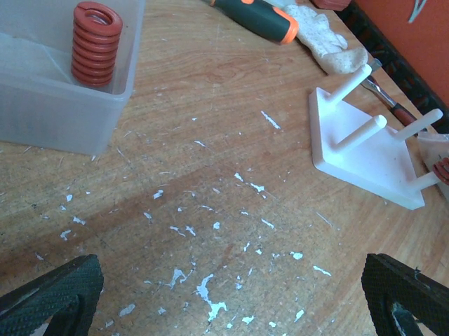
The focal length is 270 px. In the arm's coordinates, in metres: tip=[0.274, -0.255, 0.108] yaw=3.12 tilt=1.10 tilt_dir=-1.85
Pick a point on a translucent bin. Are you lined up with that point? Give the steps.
Translucent bin: at (49, 111)
Going straight down, the gripper lands at: (162, 303)
Offset right in the picture ≈ -0.084 m
Offset up in the picture ≈ 0.077 m
Picture right, in the arm's axes = (cos(yaw), sin(yaw)) = (cos(3.12), sin(3.12)) = (-1.000, 0.022)
Picture up, in the arm's axes = (-sin(yaw), cos(yaw)) = (-0.022, -1.000)
Move = offset right × picture right + offset up × picture up = -0.084 × (-1.000, 0.022) + 0.077 × (-0.022, -1.000) = (0.082, -0.079) m
Goal = tip + move = (0.274, -0.255) + (0.082, -0.079) = (0.356, -0.334) m
Distance to move = √(0.082² + (-0.079)²) = 0.114 m
Lined up (within 0.02 m)? 0.114 ≥ 0.02, so no
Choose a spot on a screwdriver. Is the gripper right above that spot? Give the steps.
Screwdriver: at (261, 17)
Going straight down, the gripper lands at: (162, 303)
Offset right in the picture ≈ 0.069 m
Offset up in the picture ≈ 0.329 m
Picture right, in the arm's axes = (cos(yaw), sin(yaw)) = (cos(3.12), sin(3.12)) = (-1.000, 0.022)
Picture up, in the arm's axes = (-sin(yaw), cos(yaw)) = (-0.022, -1.000)
Move = offset right × picture right + offset up × picture up = 0.069 × (-1.000, 0.022) + 0.329 × (-0.022, -1.000) = (-0.076, -0.327) m
Goal = tip + move = (0.274, -0.255) + (-0.076, -0.327) = (0.198, -0.582) m
Distance to move = √((-0.076)² + (-0.327)²) = 0.336 m
Lined up (within 0.02 m)? 0.336 ≥ 0.02, so no
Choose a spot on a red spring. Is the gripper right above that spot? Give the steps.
Red spring: at (97, 24)
Going straight down, the gripper lands at: (162, 303)
Offset right in the picture ≈ -0.080 m
Offset up in the picture ≈ 0.150 m
Picture right, in the arm's axes = (cos(yaw), sin(yaw)) = (cos(3.12), sin(3.12)) = (-1.000, 0.022)
Picture up, in the arm's axes = (-sin(yaw), cos(yaw)) = (-0.022, -1.000)
Move = offset right × picture right + offset up × picture up = -0.080 × (-1.000, 0.022) + 0.150 × (-0.022, -1.000) = (0.077, -0.152) m
Goal = tip + move = (0.274, -0.255) + (0.077, -0.152) = (0.351, -0.407) m
Distance to move = √(0.077² + (-0.152)²) = 0.170 m
Lined up (within 0.02 m)? 0.170 ≥ 0.02, so no
